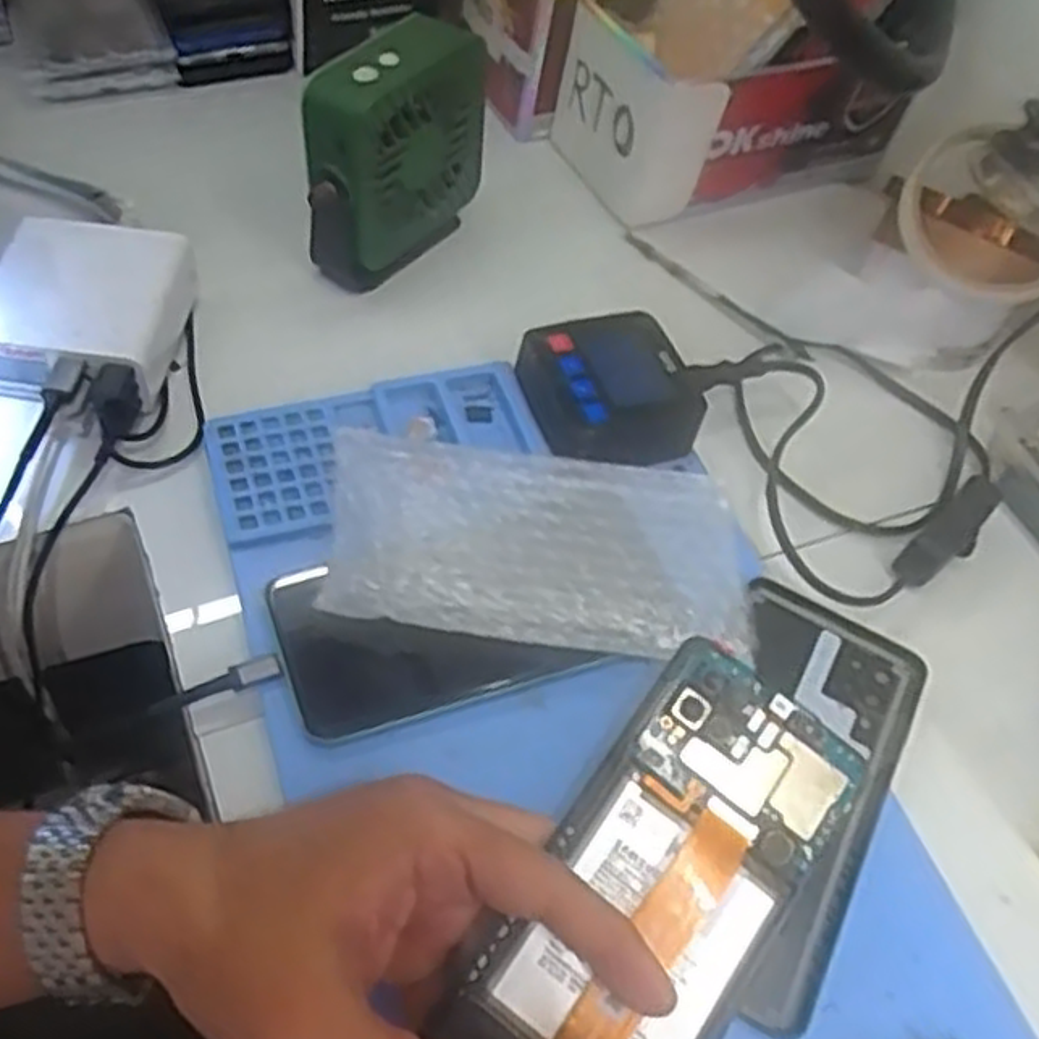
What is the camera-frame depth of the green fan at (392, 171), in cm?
50.1
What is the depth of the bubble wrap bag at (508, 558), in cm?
41.1
